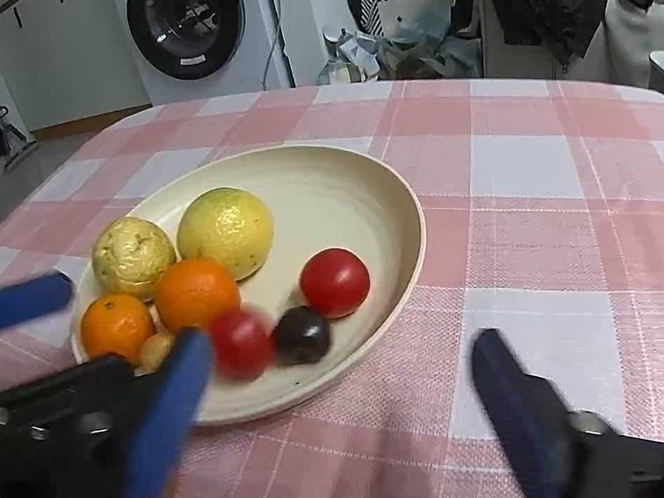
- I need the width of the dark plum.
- 26 millimetres
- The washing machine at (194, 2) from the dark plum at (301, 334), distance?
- 1602 millimetres
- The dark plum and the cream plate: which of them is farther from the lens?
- the cream plate
